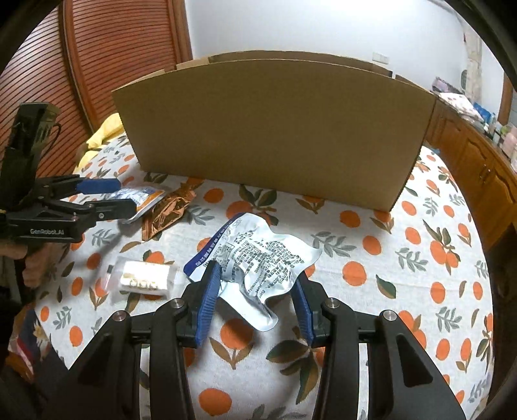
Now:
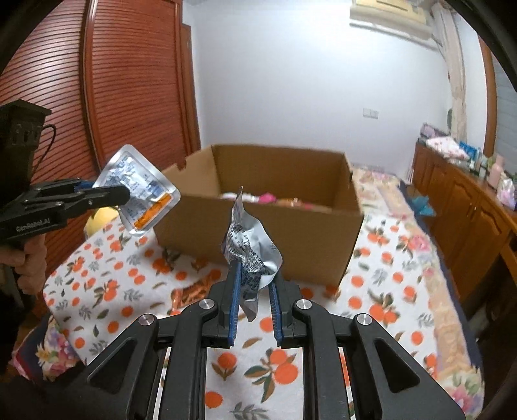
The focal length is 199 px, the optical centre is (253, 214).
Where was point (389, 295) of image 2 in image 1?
[446, 231]
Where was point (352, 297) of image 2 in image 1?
[408, 228]
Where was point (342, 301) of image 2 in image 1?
[398, 232]
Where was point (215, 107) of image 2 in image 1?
[212, 49]
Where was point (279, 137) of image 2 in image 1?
hidden
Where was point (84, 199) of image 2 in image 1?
moved
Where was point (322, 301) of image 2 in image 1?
[374, 230]
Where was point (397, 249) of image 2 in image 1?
[440, 179]
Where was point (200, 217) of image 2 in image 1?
[190, 104]
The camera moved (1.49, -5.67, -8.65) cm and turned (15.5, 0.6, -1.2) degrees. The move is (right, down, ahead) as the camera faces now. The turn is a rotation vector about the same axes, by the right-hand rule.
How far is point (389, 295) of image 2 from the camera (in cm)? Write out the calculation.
Match in image 1: (446, 231)
Lens distortion: too large to triangulate
Estimated depth: about 21.9 cm
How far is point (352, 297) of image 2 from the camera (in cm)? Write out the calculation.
Match in image 1: (408, 228)
Lens distortion: too large to triangulate
Estimated depth: about 23.0 cm
